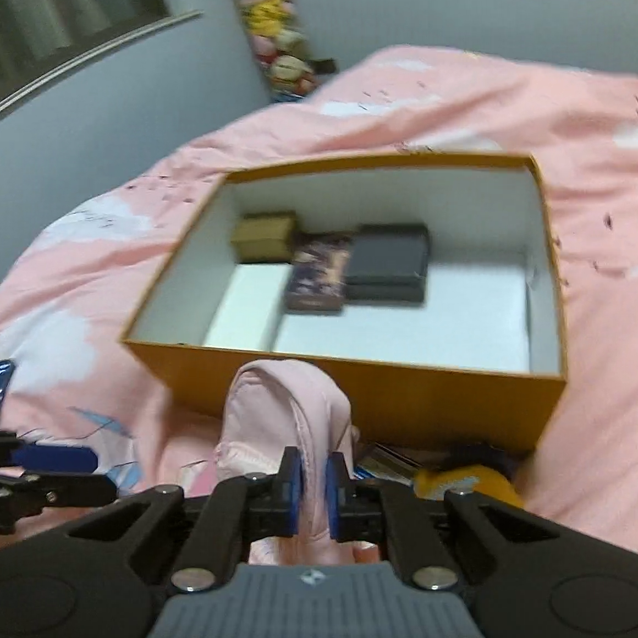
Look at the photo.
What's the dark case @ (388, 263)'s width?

~73 mm

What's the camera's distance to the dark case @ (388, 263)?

~361 mm

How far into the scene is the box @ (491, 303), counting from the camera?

~346 mm

